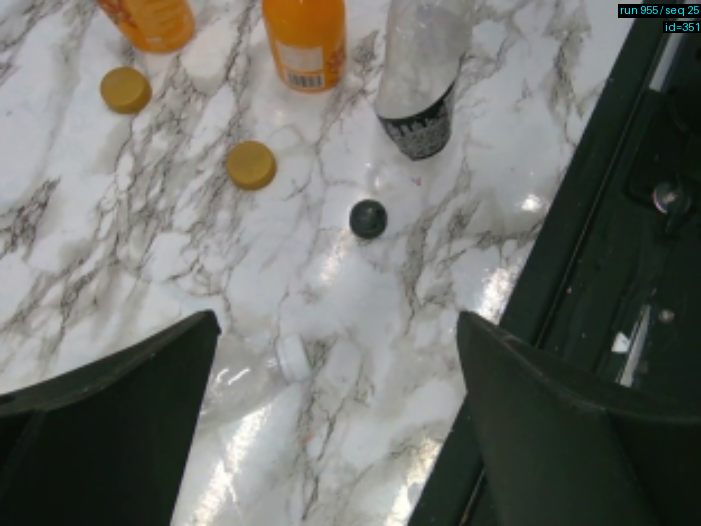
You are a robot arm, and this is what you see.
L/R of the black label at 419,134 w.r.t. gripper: right
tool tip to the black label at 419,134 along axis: 18.2 centimeters
